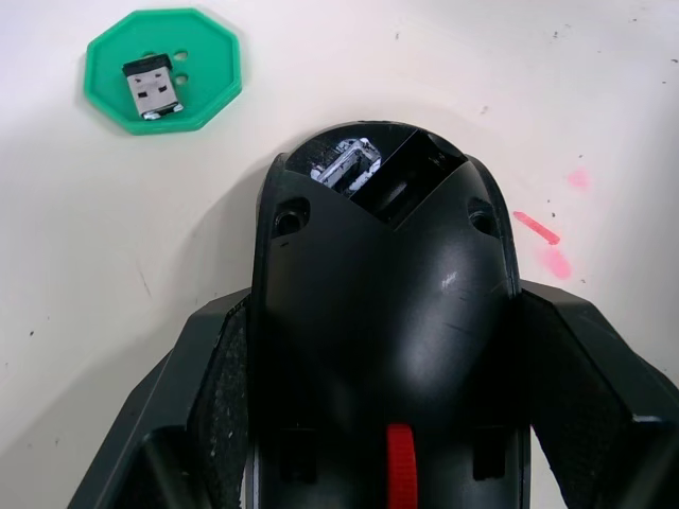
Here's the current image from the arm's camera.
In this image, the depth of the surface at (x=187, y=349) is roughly 66 millimetres.
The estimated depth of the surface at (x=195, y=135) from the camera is 124 millimetres.
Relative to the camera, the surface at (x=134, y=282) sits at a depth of 107 millimetres.
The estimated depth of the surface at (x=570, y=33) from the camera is 151 millimetres.
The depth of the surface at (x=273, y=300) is 83 millimetres.
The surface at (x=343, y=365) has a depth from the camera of 77 millimetres.
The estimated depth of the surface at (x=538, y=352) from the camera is 81 millimetres.
